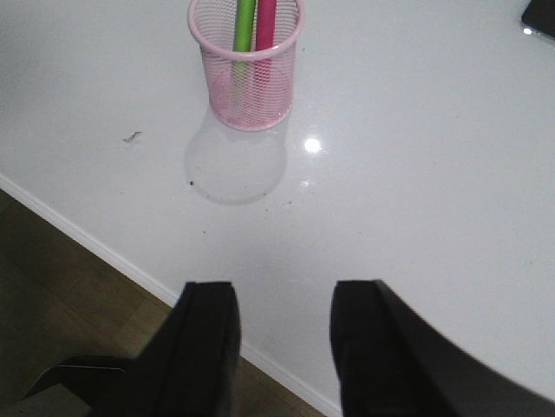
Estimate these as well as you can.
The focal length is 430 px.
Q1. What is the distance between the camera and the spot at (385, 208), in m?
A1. 0.370 m

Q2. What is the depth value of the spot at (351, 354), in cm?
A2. 8.7 cm

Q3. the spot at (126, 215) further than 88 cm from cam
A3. No

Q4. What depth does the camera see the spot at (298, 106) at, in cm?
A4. 41.4 cm

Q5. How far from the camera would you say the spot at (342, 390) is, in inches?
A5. 3.8 in

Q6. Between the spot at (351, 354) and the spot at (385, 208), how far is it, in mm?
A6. 294 mm

